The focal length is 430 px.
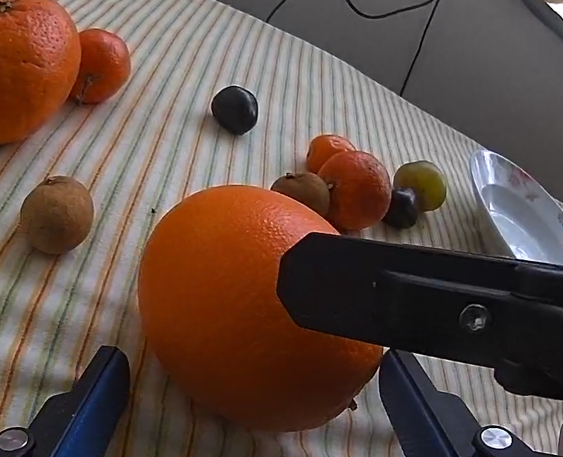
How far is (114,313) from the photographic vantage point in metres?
0.128

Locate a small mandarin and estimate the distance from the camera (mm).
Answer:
[103,65], 178 mm

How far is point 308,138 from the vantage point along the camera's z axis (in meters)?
0.261

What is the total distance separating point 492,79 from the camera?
551 millimetres

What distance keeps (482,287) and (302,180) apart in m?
0.136

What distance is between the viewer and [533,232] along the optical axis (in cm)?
32.7

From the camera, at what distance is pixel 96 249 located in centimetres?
14.0

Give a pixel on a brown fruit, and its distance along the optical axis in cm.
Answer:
[57, 214], 12.1 cm

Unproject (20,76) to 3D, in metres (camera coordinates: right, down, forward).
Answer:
(-0.092, -0.055, 0.126)

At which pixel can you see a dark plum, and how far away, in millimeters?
[234,109], 218 millimeters

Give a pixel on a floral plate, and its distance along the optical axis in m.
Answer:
[509, 208], 0.324 m

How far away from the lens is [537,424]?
0.186m

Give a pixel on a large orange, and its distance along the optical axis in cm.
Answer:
(234,305), 9.4 cm

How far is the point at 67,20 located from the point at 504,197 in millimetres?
329

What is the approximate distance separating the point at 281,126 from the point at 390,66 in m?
0.374

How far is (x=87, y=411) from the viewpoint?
0.081m

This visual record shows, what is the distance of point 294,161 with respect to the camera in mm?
239

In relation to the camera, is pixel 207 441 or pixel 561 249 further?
pixel 561 249

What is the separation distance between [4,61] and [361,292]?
0.454 ft

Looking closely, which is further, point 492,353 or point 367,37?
point 367,37

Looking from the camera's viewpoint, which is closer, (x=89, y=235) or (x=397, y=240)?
(x=89, y=235)

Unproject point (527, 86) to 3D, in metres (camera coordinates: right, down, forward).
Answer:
(0.371, -0.213, 0.548)
